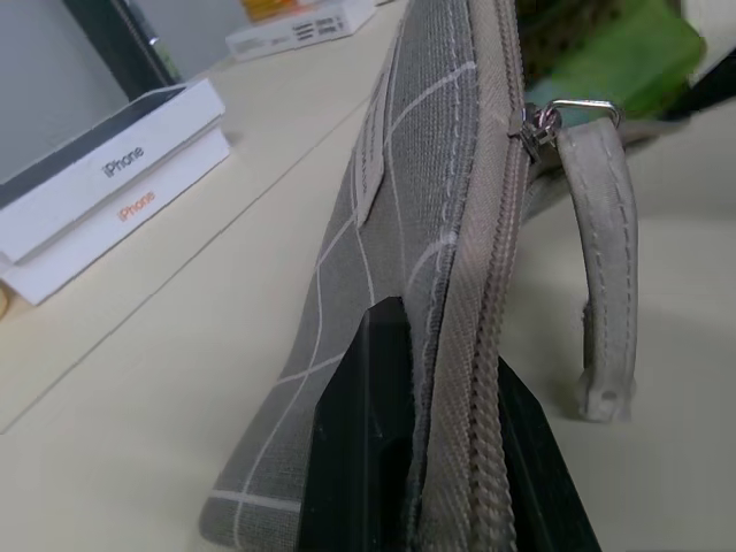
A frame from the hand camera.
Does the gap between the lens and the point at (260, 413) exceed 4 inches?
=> yes
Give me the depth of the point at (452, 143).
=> 3.1 inches
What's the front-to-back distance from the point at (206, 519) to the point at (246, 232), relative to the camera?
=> 5.4 inches
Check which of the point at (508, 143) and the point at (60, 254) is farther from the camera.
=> the point at (60, 254)
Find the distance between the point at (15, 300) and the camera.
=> 12.0 inches
